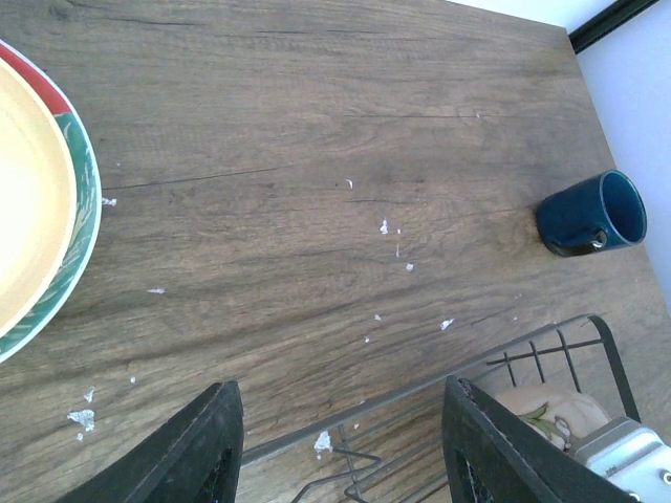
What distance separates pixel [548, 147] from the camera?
approx. 57.1 cm

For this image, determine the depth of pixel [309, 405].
approx. 31.5 cm

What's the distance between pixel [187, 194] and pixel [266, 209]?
approx. 6.3 cm

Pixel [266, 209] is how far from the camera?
approx. 33.7 cm

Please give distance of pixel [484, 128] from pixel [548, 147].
approx. 12.9 cm

